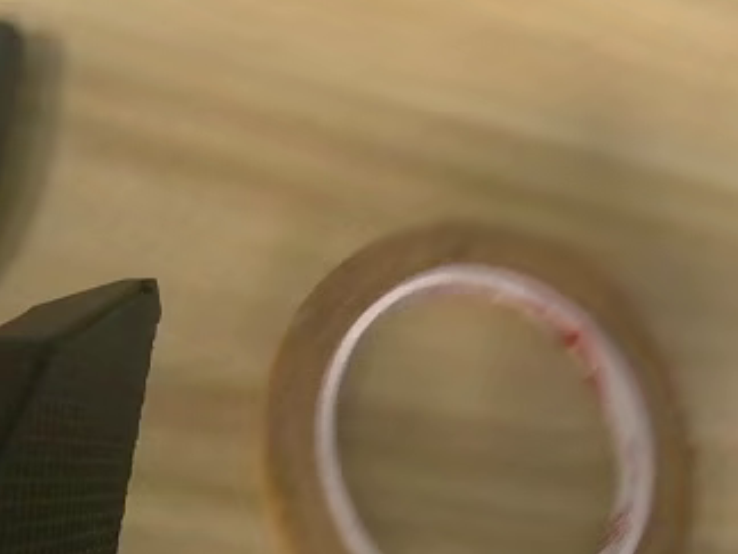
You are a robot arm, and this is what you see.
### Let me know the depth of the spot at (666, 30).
Estimated at 26.0 cm.

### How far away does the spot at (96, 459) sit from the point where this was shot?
8.4 cm, roughly.

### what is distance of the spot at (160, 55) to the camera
Maybe 20.9 cm.

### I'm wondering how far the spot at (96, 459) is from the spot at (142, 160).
Looks like 12.3 cm.

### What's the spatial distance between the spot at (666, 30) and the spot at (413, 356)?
Roughly 13.5 cm.

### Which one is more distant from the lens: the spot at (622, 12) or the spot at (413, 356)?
The spot at (622, 12) is more distant.

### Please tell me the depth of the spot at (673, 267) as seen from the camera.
I'd say 22.4 cm.

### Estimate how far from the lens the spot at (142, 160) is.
It's about 19.6 cm away.

